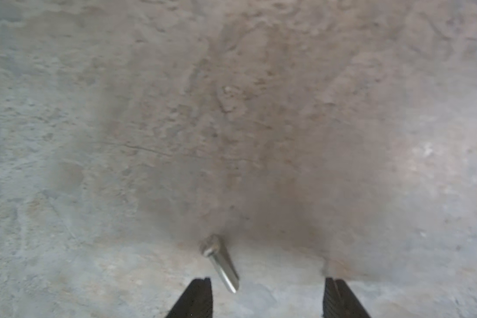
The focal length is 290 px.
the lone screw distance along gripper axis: 1 cm
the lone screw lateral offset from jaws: left 2 cm
